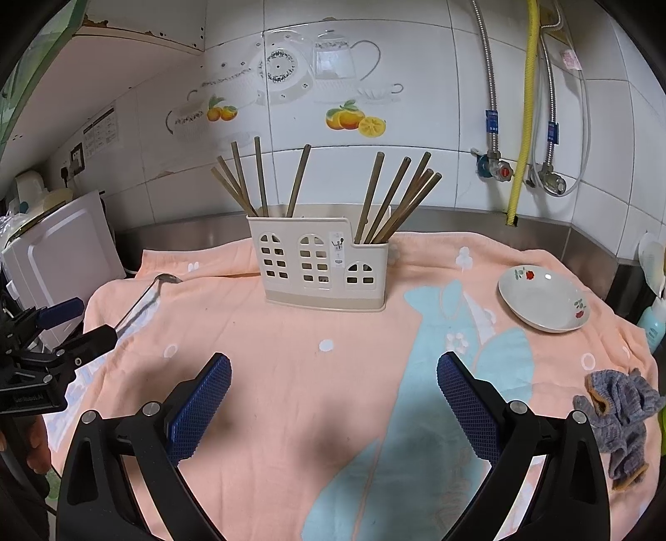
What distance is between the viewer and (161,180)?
17.34 inches

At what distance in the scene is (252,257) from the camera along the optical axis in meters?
0.45

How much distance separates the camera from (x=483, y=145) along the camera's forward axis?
35.0 cm

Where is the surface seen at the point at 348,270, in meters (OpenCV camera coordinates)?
(0.021, -0.017, 0.341)

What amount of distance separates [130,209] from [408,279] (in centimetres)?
67.2

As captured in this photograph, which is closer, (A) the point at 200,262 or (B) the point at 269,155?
(B) the point at 269,155

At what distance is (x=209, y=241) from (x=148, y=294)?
0.553 ft

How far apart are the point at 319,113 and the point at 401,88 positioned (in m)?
0.15

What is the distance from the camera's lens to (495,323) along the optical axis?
1.057 ft

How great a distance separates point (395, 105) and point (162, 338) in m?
0.53

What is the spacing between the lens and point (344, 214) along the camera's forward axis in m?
0.36

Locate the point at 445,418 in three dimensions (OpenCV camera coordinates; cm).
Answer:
(11.5, 13.7, 21.6)

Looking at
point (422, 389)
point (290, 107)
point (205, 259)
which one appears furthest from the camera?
point (205, 259)

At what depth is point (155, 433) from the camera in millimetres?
52

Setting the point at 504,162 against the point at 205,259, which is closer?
the point at 504,162

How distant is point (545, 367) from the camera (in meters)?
0.23

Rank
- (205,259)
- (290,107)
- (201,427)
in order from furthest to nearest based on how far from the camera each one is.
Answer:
(205,259) > (290,107) > (201,427)

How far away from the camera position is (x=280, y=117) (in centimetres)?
36.8

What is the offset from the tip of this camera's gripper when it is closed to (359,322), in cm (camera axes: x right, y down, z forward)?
(3.7, 1.8, 22.5)

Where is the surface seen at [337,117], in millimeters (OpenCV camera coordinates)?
(9, -276, 362)

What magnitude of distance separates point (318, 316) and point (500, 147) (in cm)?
44.1

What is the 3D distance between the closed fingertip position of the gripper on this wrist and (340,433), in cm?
13.9

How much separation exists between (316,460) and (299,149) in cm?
44.6

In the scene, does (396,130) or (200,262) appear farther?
(200,262)

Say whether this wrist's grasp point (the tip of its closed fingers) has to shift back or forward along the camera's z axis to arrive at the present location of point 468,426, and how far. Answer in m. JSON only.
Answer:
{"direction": "back", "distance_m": 0.055}

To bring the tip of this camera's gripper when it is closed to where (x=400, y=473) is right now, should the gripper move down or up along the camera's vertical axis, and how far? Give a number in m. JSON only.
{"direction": "down", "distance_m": 0.132}

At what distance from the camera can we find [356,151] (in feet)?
1.29
